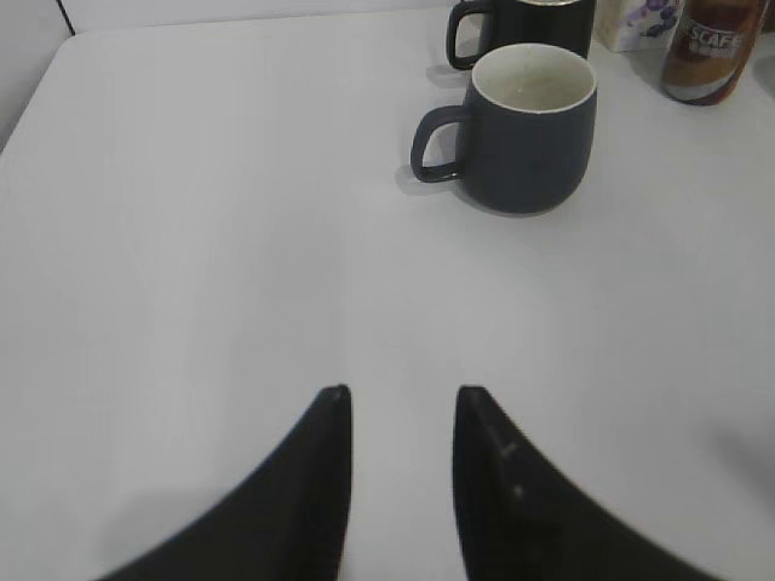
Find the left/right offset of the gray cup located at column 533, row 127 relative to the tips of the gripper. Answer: 8.3 cm to the right
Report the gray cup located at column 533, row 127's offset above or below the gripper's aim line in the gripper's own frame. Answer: 2.7 cm up
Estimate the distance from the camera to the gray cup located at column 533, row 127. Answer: About 36.0 cm
